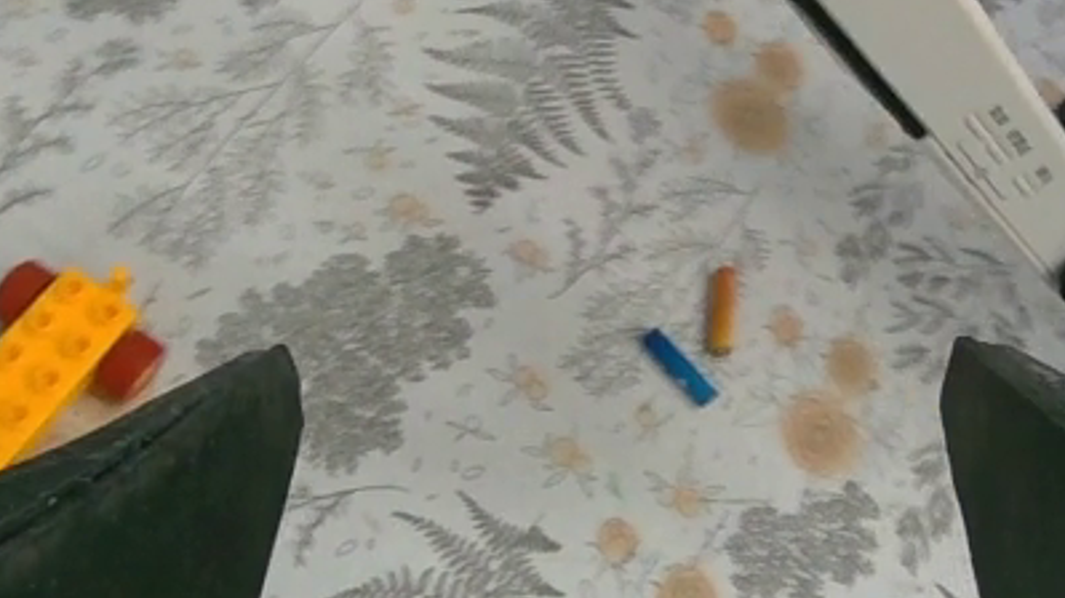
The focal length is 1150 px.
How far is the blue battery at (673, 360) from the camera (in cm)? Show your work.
Actual size ≈ 4.4 cm
Opposite edges: (646, 332), (712, 402)
Size in pixels = √((712 − 646)² + (402 − 332)²) = 96 px
Distance from the camera = focal length × actual size ÷ size in pixels = 1150 × 4.4 ÷ 96 = 52.7 cm
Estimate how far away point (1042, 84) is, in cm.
70.5
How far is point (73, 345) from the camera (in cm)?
41.9
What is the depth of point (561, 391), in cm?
51.2
